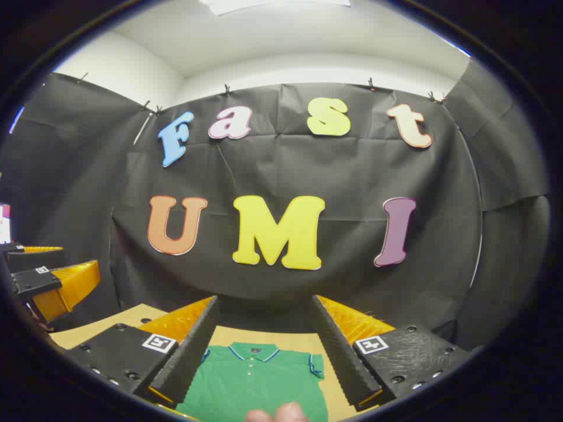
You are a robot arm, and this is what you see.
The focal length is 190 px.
Is the surface at 369,93 farther from the camera than the surface at 109,234?
[a] Yes [b] No

[a] Yes

whats closer to the camera the surface at 291,94 or the surface at 166,258
[a] the surface at 166,258 [b] the surface at 291,94

[a] the surface at 166,258

Tell me the distance between the camera and the surface at 314,135.
[a] 37.7 centimeters [b] 79.0 centimeters

[b] 79.0 centimeters

How far is the surface at 383,114 from where the picture was taken?
[a] 43.7 centimeters [b] 77.3 centimeters

[b] 77.3 centimeters

What's the straight distance from the surface at 291,94 over to the surface at 383,114?
[a] 74.4 centimeters [b] 106.9 centimeters [c] 51.7 centimeters

[c] 51.7 centimeters

